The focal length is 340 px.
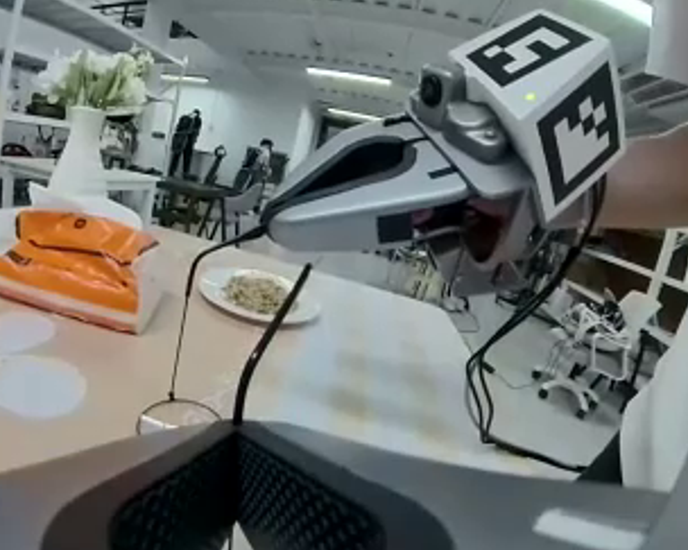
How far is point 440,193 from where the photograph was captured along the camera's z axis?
0.539 ft

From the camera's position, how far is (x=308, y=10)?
124.47 inches

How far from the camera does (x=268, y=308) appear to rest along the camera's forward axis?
36.8 cm

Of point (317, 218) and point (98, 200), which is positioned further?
point (98, 200)

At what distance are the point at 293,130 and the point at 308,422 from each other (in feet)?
16.47

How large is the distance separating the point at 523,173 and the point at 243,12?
4403 millimetres

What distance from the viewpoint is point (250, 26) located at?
3.65 m

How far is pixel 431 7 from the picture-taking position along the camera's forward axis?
302.1 centimetres

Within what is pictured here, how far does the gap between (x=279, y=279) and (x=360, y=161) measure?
27.5 cm

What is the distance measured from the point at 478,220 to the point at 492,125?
5.0 cm

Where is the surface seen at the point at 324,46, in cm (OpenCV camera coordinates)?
(-9.5, -314.0, 420.4)

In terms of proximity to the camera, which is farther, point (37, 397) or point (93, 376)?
point (93, 376)

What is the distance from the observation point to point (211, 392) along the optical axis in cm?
22.3

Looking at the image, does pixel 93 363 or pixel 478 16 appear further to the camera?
pixel 478 16

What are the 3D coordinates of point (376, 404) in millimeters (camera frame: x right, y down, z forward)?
(30, 105, 282)

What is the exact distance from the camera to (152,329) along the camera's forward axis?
266mm

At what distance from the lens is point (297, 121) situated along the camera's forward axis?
4.68m

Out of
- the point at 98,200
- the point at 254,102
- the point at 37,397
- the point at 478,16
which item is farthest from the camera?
the point at 254,102

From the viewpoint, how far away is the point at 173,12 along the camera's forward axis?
121.01 inches

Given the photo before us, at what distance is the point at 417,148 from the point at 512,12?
385.4cm

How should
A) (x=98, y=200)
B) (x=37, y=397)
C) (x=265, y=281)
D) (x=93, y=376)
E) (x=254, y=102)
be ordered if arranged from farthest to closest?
(x=254, y=102)
(x=265, y=281)
(x=98, y=200)
(x=93, y=376)
(x=37, y=397)

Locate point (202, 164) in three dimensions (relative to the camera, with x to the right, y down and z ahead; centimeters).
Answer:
(-187.8, -154.4, 421.3)

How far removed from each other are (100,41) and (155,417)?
11.788 ft
